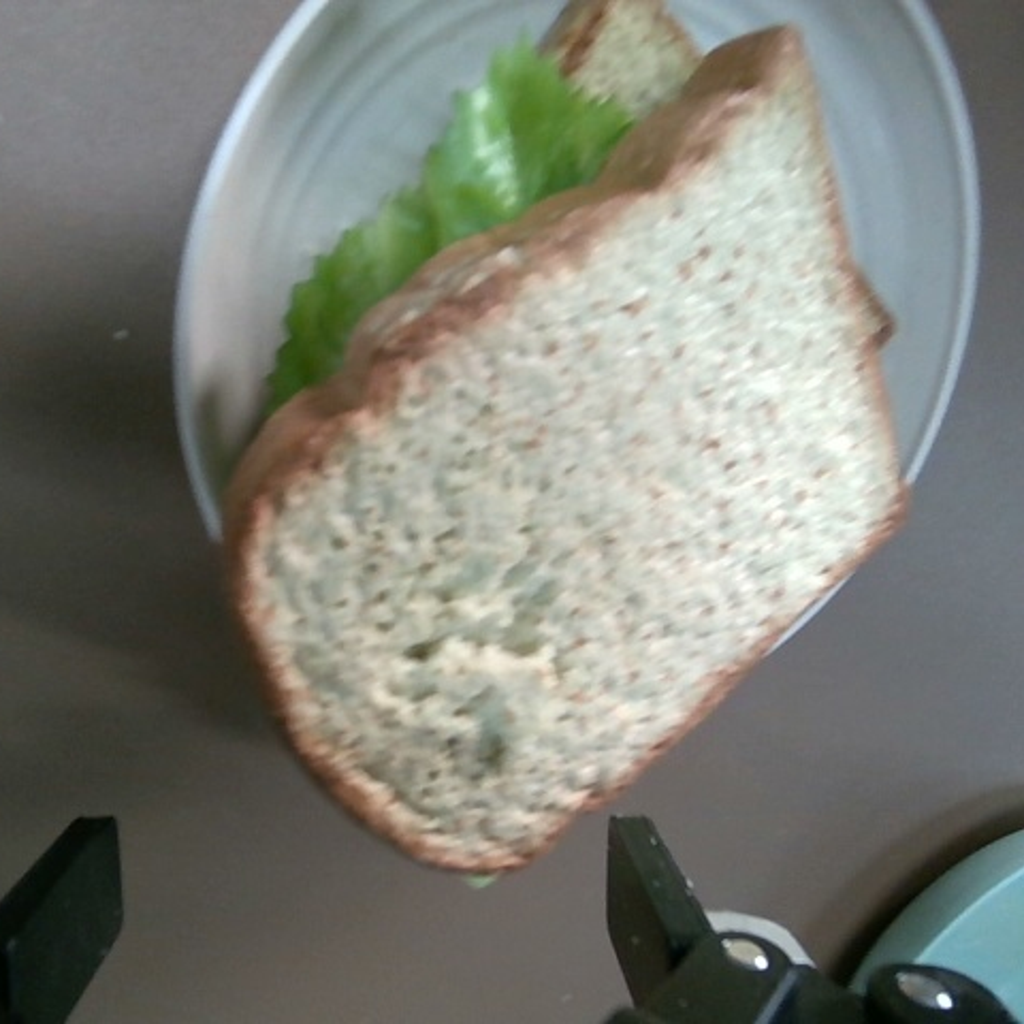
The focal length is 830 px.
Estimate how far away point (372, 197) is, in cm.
17.2
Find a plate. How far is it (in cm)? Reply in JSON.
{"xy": [250, 278], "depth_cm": 16.8}
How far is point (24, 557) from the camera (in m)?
0.188
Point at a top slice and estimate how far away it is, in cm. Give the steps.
Position in the image: (585, 491)
Endpoints: (279, 715), (858, 271)
Apparent size = √((858 - 279)² + (715 - 271)²) = 730 px
True size ≈ 13.0 cm
Distance from the camera = focal length × true size / apparent size = 830 × 13.0 / 730 = 14.8 cm
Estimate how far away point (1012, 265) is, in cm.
24.4
